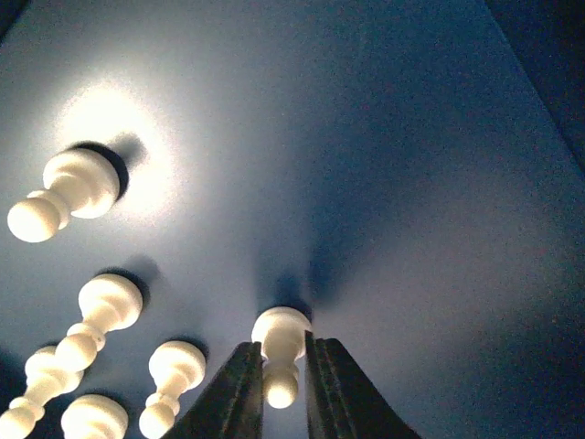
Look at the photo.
Input: Is the spot at pixel (x=254, y=23) set back farther from the camera than the white pawn at (x=279, y=330)? Reply YES or NO.
Output: NO
Input: Could you work out the distance between the spot at pixel (x=204, y=134) and the white pawn at (x=279, y=330)? Measure in mm. Answer in a sentence.
Output: Measured in 3D, the distance from the spot at pixel (x=204, y=134) to the white pawn at (x=279, y=330) is 52 millimetres.
Input: What's the camera's distance to the spot at pixel (x=218, y=114)? Measure in mm. Answer in a sentence.
Output: The range from the camera to the spot at pixel (x=218, y=114) is 86 millimetres.
Input: Checking: how far is the spot at pixel (x=228, y=173) from the tray floor at (x=407, y=183)? Measure in mm. Answer in a sentence.
Output: In the real scene, the spot at pixel (x=228, y=173) and the tray floor at (x=407, y=183) are separated by 41 millimetres, point to point.
Input: Depth to the tray floor at (x=407, y=183), please. Measure in mm. Answer in a sentence.
Output: Along the camera's viewing axis, the tray floor at (x=407, y=183) is 90 millimetres out.
